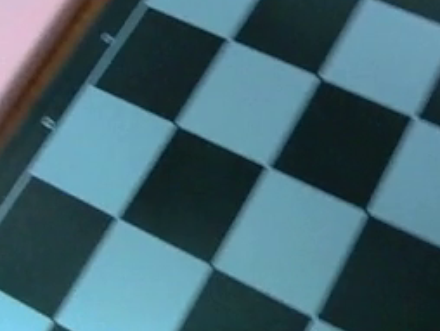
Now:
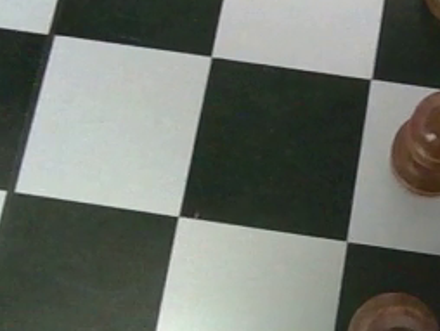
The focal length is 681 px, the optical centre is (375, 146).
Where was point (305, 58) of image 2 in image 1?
out of view
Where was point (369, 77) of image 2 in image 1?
out of view
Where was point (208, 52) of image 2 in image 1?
out of view
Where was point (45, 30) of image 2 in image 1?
out of view
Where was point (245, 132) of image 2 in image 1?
out of view
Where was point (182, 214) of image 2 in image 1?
out of view
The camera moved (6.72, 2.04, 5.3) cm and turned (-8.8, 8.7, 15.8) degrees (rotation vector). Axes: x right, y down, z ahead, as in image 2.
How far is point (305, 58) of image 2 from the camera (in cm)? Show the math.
Same point in image 1: out of view, so can't triangulate
Estimated depth ≈ 13.4 cm
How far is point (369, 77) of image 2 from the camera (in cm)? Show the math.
Same point in image 1: out of view, so can't triangulate
Estimated depth ≈ 13.3 cm
